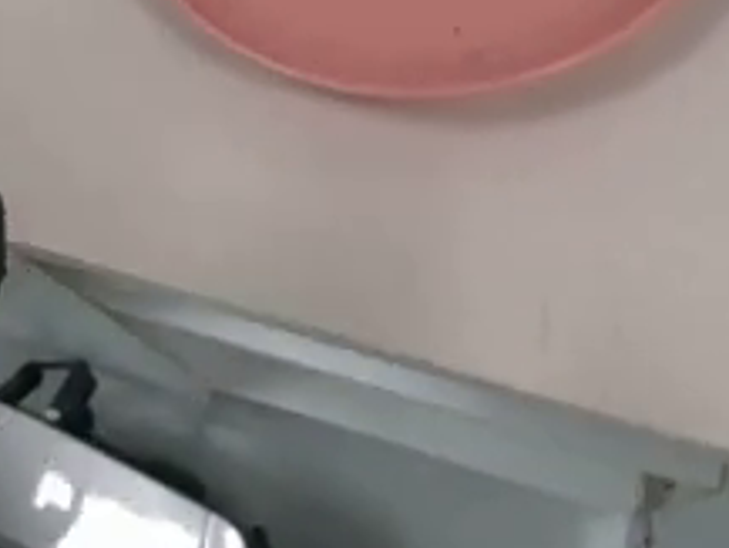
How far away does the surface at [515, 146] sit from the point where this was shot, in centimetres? I'd estimate 30.3 cm.
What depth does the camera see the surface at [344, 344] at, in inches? The depth is 12.0 in.
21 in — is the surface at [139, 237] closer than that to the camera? Yes
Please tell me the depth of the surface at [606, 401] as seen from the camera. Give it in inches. 11.3 in from the camera.
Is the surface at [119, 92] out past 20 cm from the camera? Yes
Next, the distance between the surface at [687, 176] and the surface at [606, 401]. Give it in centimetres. The distance is about 6.6 cm.
